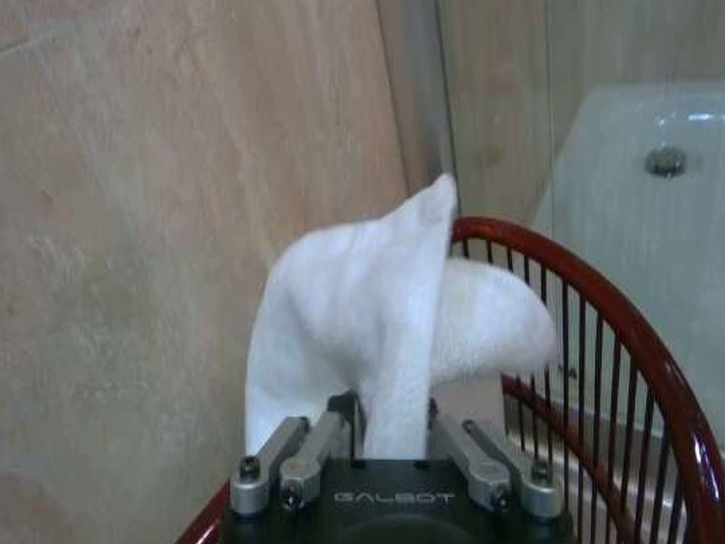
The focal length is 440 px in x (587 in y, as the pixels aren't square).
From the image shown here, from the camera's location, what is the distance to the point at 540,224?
0.384m

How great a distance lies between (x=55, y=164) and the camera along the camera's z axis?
0.203 m

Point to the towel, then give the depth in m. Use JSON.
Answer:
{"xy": [379, 308], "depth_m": 0.187}

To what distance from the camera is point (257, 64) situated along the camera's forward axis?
277 mm

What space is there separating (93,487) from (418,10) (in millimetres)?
315

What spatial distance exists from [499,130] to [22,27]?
34.2cm

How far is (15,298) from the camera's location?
0.204m

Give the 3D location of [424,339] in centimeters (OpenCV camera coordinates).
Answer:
(2.5, 2.0, 17.7)

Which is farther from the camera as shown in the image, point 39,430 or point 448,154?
point 448,154

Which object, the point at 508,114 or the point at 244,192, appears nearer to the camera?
the point at 244,192

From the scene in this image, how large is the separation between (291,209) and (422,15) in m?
0.154

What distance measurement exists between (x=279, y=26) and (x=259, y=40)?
0.81 inches

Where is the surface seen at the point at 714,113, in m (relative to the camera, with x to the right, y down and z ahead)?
(0.259, -0.088, 0.323)

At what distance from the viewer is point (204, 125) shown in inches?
9.75

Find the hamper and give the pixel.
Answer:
(621,343)

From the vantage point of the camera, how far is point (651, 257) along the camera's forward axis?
361mm

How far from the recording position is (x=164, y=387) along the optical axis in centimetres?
24.5

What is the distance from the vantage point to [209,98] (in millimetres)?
249

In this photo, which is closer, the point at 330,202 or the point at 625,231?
the point at 330,202
